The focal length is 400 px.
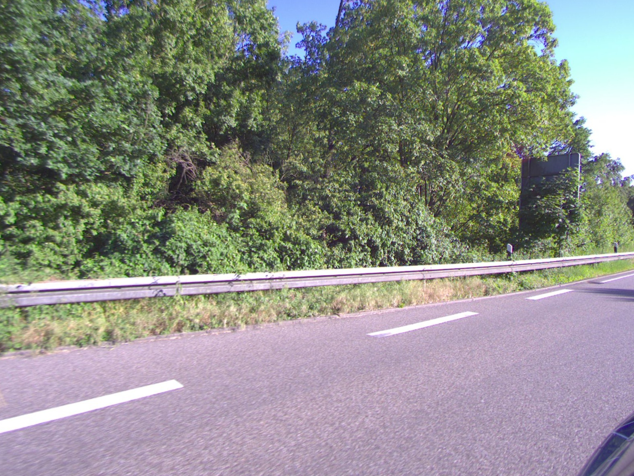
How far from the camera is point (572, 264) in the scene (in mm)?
17151

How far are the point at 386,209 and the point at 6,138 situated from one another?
1104 centimetres

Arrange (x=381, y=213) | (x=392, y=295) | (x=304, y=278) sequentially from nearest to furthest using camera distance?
(x=304, y=278) < (x=392, y=295) < (x=381, y=213)

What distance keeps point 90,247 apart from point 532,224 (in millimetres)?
15747

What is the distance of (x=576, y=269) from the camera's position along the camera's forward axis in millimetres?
14847

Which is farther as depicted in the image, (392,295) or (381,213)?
(381,213)

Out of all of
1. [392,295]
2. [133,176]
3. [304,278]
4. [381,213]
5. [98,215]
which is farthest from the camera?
[381,213]

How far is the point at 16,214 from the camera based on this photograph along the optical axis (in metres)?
8.28

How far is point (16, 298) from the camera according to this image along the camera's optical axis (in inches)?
203

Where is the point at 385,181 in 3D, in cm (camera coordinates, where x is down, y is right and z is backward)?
(-173, 219, -1286)

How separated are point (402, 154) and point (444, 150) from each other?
5.33 metres

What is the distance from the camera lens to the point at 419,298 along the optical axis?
346 inches

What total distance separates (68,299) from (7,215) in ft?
13.2

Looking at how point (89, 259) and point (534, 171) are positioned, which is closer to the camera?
point (89, 259)

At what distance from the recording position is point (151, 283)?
6158 mm

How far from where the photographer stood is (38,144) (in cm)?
770

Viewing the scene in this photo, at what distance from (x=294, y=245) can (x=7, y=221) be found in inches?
231

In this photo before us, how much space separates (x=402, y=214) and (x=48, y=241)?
991cm

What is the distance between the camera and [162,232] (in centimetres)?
803

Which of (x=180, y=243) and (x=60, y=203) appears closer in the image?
(x=180, y=243)

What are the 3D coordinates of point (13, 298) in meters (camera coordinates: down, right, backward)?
(0.77, -4.01, -5.13)

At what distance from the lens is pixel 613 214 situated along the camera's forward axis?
29032mm

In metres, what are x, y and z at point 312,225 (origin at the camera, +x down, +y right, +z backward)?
(-0.32, -0.13, -10.63)
